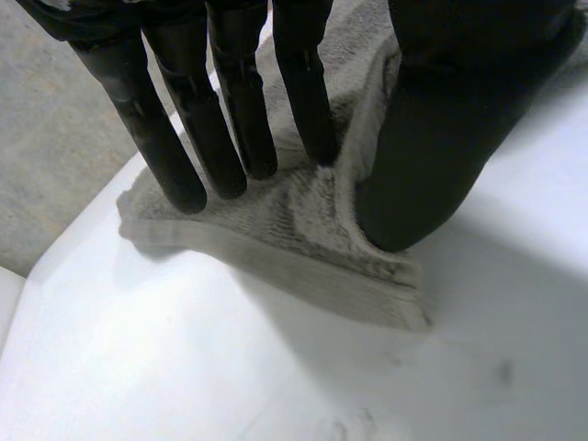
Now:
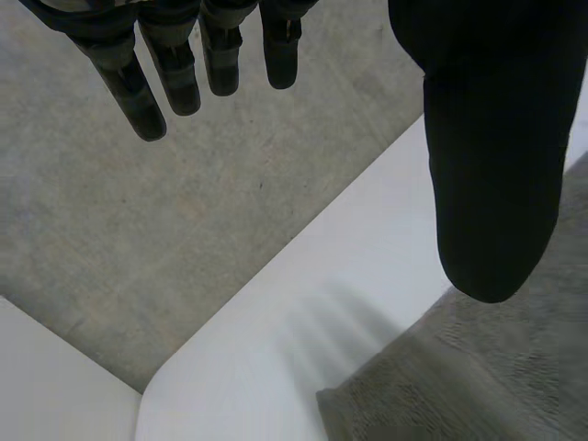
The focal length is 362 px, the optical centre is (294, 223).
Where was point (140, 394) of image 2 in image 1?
[24, 278]
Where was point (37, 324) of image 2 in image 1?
out of view
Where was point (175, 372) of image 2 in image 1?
[55, 251]
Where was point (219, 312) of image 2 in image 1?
[98, 194]
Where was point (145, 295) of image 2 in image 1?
[11, 179]
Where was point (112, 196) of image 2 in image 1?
out of view
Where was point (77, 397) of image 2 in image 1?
out of view
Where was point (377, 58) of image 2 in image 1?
out of view
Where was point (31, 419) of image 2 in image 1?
out of view
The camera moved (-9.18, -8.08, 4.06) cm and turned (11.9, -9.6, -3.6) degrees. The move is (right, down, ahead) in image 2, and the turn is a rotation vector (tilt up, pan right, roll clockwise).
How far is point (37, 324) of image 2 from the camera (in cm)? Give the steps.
In image 1: out of view, so can't triangulate
Depth by eye ≈ 48.0 cm
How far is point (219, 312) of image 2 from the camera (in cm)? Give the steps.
In image 1: (98, 194)
Lens distortion: small
Corrected for the turn = (98, 194) rotated by (-11.9, 9.6, 3.6) degrees = (170, 259)
Disparity in y = 259 - 312 = -53 px
Pixels from centre = 259 - 223 = 36 px
Depth = (focal length * move down - pixels from centre * move ahead) / disparity = (362 * (-8.08) - 36 * 4.06) / (-53) = (-2924.96 - 146.16) / (-53) = -3071.12 / (-53) = 57.9 cm
